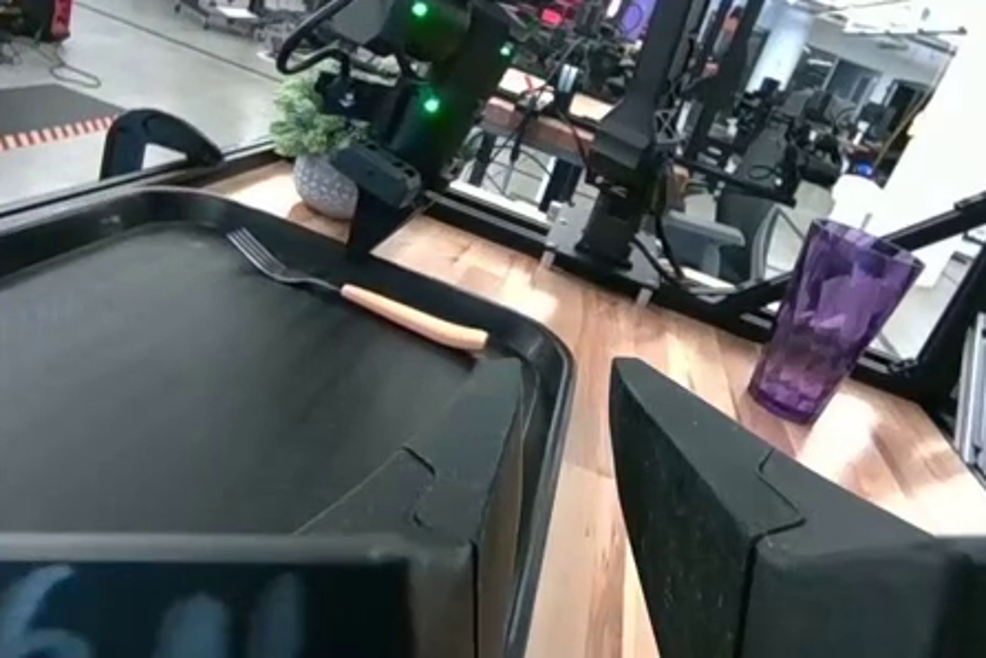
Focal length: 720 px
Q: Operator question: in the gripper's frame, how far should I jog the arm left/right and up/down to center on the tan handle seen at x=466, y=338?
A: left: 4.1cm / down: 16.2cm
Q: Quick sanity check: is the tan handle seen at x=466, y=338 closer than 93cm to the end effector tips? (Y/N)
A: Y
